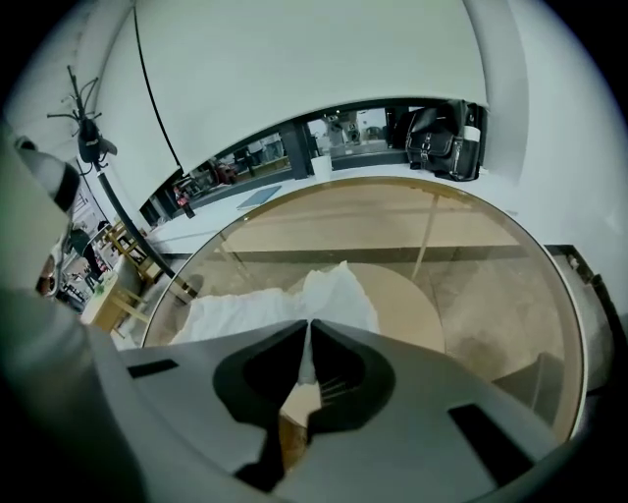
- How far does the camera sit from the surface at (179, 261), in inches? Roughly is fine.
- The surface at (179, 261) sits about 50 inches away.
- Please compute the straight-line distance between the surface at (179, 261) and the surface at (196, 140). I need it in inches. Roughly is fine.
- Looks like 49 inches.
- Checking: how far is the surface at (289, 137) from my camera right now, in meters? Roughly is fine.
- Looks like 0.59 meters.
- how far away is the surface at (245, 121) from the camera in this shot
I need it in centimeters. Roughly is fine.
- Somewhere near 52 centimeters.
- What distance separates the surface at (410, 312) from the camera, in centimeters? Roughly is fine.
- 30 centimeters or so.
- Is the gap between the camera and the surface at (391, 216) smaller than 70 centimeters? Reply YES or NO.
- YES.
